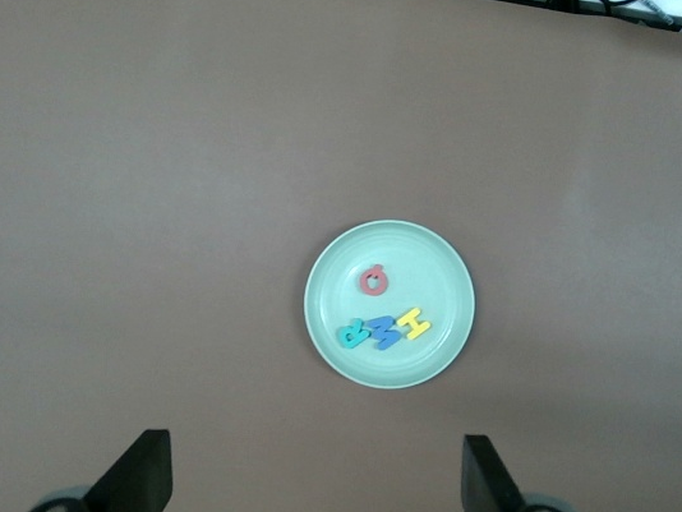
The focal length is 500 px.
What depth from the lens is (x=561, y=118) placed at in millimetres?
599

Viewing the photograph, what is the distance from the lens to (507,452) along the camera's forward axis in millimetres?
599

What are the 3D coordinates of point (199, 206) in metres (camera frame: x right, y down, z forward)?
(-0.174, -0.061, 0.617)

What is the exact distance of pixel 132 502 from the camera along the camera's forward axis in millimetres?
122

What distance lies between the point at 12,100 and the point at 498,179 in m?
0.613

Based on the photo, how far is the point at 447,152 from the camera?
0.605 metres

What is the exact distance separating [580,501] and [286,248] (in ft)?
1.576

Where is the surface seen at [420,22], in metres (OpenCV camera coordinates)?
(0.097, -0.284, 0.607)

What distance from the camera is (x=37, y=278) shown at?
62.5 cm

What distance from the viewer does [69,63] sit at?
625mm

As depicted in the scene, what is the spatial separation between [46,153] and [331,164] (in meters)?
0.358

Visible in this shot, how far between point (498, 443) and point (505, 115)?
403 mm

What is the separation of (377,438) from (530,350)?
218 millimetres

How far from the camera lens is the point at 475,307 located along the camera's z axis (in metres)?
0.602

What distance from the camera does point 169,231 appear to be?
0.618 m

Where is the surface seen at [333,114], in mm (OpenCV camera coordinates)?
(-8, -173, 611)

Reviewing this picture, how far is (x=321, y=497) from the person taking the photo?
0.608m

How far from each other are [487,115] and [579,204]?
0.156m
